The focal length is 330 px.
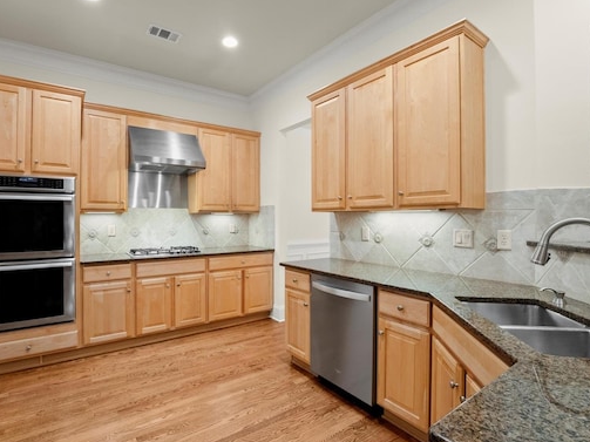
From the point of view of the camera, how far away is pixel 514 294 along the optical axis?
1.82m

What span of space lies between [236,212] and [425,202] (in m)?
2.89

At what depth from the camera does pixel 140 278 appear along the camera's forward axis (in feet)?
11.0

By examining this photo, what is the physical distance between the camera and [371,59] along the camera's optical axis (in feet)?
10.0

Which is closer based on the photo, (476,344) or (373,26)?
(476,344)

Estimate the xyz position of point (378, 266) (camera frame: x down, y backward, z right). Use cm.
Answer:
(39, -280, 70)

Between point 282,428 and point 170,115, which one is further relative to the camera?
point 170,115

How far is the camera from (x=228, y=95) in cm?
465

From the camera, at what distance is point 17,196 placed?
265 cm

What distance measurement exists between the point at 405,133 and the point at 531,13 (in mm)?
958

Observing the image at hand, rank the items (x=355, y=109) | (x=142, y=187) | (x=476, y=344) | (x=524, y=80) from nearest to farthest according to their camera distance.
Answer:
1. (x=476, y=344)
2. (x=524, y=80)
3. (x=355, y=109)
4. (x=142, y=187)

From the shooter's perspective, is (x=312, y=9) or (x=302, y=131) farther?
(x=302, y=131)

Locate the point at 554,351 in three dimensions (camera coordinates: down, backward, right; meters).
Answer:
(0.54, -1.42, 1.07)

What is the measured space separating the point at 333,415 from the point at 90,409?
172cm

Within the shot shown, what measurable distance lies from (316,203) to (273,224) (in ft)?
4.57

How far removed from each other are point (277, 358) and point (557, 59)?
10.1ft

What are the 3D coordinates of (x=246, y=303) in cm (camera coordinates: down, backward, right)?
(105, -411, -62)

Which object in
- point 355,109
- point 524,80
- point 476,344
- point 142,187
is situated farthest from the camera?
point 142,187

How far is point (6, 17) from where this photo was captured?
273 centimetres

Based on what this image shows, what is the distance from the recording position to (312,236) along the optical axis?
4670 mm

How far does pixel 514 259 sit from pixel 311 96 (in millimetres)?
2122

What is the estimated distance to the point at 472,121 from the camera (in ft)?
7.06

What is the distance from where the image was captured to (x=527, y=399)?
2.50ft
